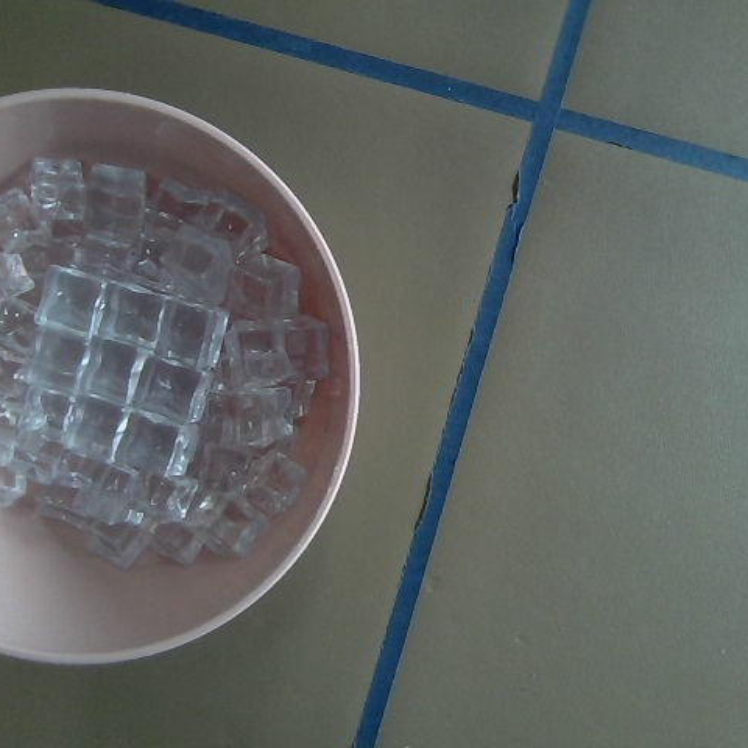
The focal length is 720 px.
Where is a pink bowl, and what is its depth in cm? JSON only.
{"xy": [3, 580], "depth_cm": 29.0}
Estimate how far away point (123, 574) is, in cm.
30.6
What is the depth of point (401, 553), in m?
0.344
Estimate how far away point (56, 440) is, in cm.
29.8
